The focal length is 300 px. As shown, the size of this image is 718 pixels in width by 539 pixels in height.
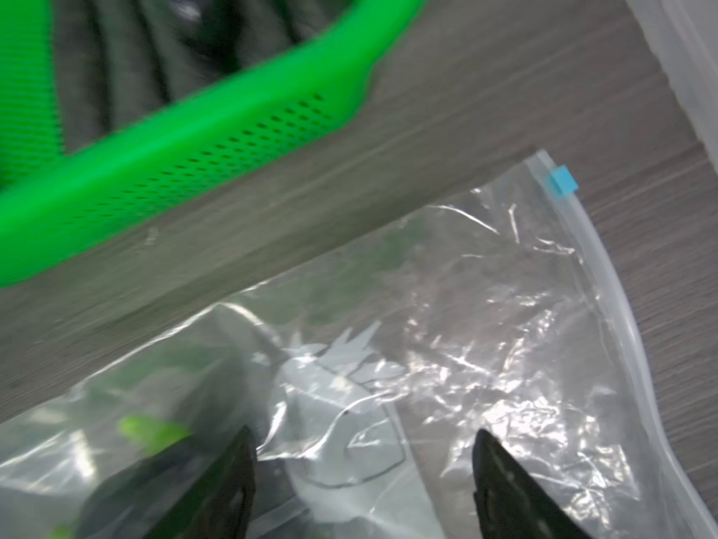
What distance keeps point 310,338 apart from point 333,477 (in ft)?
0.25

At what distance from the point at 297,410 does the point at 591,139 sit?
22.3 cm

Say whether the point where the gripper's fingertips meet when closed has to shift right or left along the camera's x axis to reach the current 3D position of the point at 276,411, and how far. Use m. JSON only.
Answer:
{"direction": "left", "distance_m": 0.054}

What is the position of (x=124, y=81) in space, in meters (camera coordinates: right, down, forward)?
(-0.122, -0.092, 0.162)

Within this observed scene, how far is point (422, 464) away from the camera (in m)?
0.17

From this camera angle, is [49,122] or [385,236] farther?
[49,122]

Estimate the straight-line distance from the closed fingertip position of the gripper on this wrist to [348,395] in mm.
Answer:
85

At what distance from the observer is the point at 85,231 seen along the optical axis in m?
0.18

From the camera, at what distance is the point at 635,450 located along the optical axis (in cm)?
14.8

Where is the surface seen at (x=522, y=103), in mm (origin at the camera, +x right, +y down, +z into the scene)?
(95, -89, 171)

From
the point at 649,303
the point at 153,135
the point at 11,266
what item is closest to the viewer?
the point at 153,135

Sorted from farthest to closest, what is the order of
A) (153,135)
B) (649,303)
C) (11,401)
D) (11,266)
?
(11,401) → (11,266) → (649,303) → (153,135)

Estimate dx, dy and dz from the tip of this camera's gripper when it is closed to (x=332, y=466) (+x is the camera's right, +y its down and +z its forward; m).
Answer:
(-0.019, 0.057, 0.083)

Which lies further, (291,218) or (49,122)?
(49,122)

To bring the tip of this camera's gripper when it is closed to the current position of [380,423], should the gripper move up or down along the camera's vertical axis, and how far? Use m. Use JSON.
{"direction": "down", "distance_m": 0.032}

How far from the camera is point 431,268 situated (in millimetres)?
167

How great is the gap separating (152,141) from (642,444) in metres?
0.25

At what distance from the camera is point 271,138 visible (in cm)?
15.9

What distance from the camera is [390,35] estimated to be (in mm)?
100

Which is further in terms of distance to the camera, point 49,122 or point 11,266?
point 49,122

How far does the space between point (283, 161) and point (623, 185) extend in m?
0.20

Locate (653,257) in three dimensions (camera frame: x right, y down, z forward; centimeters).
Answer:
(15.7, -0.6, 15.5)

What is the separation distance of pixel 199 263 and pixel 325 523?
0.545 feet

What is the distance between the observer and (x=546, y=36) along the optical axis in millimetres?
172

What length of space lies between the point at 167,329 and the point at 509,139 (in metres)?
0.24

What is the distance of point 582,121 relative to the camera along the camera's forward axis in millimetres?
166

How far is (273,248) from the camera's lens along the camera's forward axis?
7.50 inches
